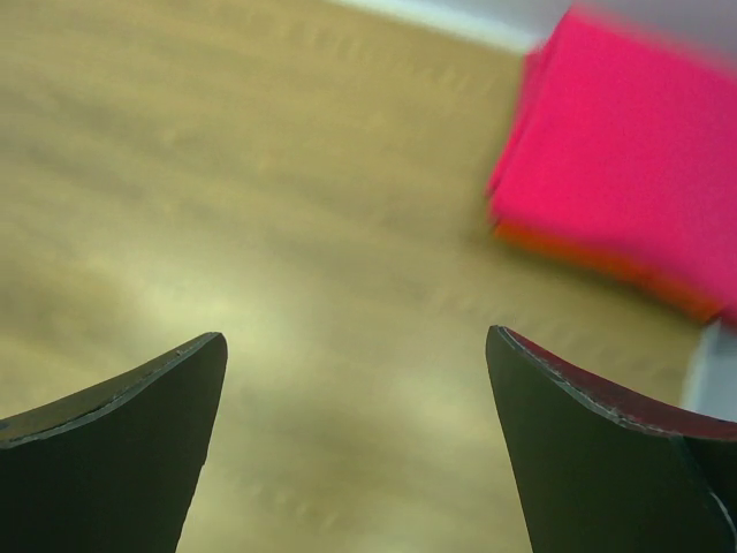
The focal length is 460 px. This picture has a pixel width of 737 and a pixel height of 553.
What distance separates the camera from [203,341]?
0.132m

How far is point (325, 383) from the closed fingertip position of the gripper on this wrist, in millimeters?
260

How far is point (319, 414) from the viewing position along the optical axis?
0.390 metres

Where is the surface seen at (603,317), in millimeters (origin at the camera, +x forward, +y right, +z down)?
(405, 209, 34)

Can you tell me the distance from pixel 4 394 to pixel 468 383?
413 mm

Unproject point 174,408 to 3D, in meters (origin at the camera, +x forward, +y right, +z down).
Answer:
(0.110, -0.048, 0.031)

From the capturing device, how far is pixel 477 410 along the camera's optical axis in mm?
387

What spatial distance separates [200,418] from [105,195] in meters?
0.415

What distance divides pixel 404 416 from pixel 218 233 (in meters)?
0.245

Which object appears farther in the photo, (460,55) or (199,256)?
(460,55)

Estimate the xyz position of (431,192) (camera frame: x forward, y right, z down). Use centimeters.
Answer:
(44.5, 5.9, -8.5)

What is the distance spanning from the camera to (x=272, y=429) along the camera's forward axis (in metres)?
0.388

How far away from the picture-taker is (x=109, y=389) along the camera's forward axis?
0.095 m

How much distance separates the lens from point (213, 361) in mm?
138

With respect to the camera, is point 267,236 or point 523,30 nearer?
point 267,236

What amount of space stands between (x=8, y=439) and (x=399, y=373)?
345mm

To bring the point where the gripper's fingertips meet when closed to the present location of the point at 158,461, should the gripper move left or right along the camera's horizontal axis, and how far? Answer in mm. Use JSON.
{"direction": "left", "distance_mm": 43}

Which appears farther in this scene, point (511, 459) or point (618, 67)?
point (618, 67)

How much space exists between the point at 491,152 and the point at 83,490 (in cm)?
44.7

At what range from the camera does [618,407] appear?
81 millimetres

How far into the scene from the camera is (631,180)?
0.361m

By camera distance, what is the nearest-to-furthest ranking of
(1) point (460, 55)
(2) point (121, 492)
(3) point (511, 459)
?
(2) point (121, 492)
(3) point (511, 459)
(1) point (460, 55)

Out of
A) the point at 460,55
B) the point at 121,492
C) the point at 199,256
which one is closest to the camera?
the point at 121,492

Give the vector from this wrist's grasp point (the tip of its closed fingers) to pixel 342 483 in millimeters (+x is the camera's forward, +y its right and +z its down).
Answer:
(225, -18, 148)

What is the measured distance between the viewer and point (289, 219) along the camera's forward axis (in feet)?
1.450

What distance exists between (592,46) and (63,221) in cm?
52.6

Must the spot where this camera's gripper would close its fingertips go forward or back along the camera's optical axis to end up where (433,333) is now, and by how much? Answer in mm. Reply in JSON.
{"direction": "forward", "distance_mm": 257}
